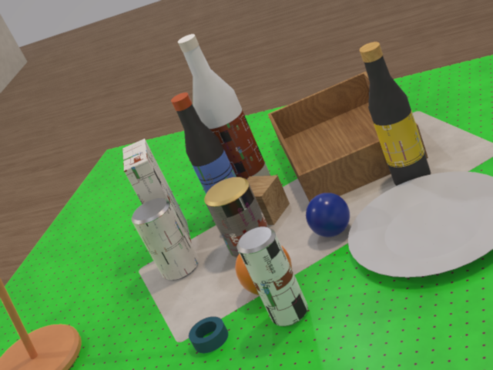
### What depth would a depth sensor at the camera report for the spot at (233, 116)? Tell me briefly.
1.274 m, roughly.

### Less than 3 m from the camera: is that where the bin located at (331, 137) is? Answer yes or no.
yes

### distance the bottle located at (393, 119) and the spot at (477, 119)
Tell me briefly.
Around 0.231 m, point to point.

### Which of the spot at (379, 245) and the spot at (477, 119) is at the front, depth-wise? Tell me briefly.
The spot at (379, 245).

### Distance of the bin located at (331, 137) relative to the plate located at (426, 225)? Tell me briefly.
~0.384 m

